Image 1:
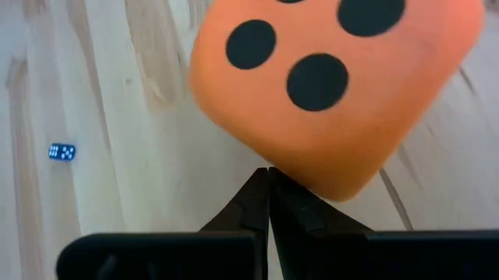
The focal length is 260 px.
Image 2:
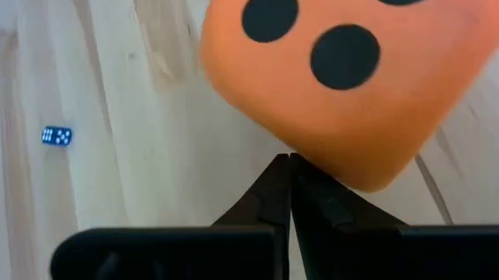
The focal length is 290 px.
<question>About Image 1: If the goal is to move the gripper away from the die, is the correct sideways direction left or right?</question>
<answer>Right</answer>
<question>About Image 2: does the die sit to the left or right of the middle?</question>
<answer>Left</answer>
